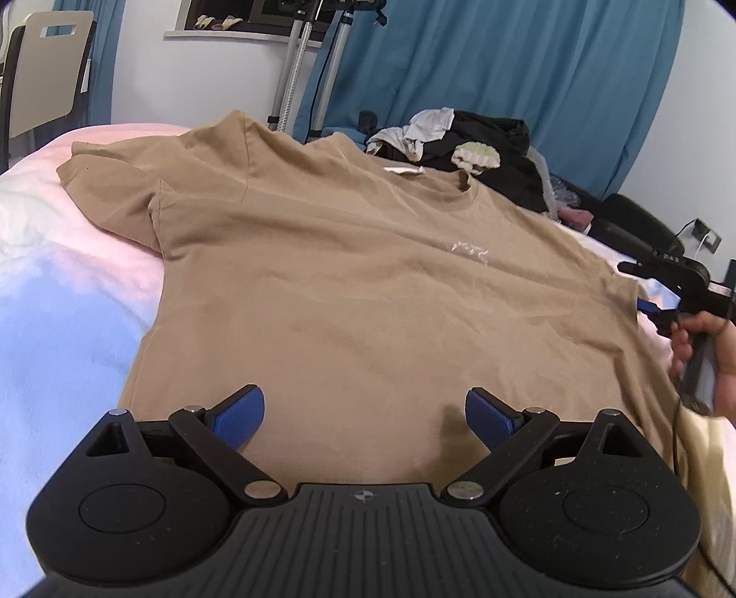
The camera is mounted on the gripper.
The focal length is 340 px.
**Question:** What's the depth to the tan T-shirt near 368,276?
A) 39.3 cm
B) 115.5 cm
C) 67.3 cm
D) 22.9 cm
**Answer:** D

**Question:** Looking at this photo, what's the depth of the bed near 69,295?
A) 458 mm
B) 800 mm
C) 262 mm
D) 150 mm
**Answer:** D

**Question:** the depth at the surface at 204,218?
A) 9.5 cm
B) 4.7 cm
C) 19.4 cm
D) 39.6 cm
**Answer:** C

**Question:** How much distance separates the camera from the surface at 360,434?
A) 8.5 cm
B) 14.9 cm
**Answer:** B

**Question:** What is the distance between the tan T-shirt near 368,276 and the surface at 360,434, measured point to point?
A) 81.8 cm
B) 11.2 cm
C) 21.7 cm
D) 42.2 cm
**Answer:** B

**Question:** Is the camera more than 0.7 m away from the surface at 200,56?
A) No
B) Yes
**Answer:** B

